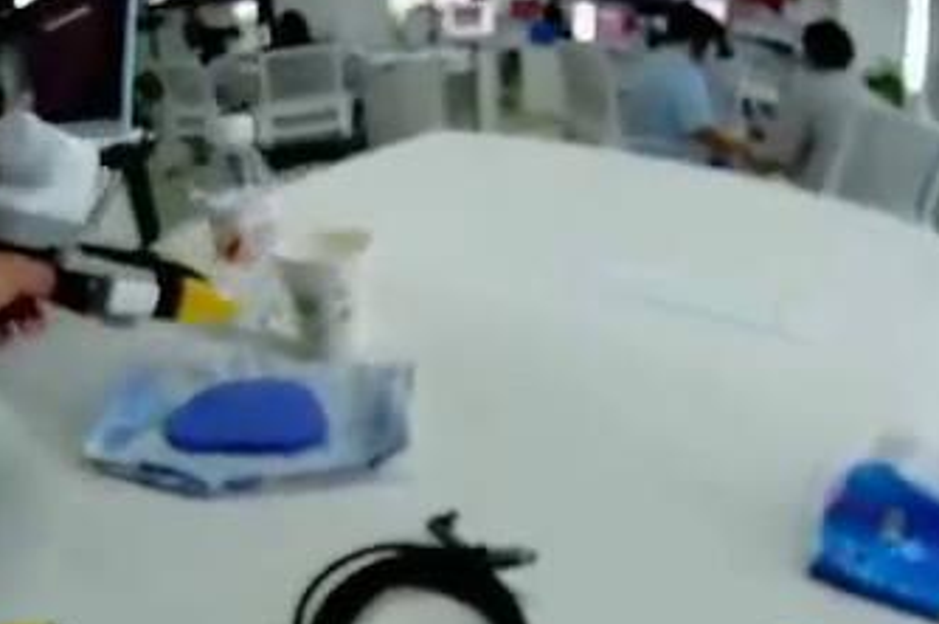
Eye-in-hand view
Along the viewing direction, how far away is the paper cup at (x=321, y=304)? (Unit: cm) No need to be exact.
Somewhere near 43 cm.
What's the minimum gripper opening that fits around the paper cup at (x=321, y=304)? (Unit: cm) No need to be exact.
Close to 5 cm.
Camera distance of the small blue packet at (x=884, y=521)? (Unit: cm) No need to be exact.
Estimated at 24 cm.
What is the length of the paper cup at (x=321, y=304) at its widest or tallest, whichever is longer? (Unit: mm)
About 103 mm.
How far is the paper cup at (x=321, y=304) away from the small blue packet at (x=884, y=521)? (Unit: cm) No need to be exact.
roughly 40 cm
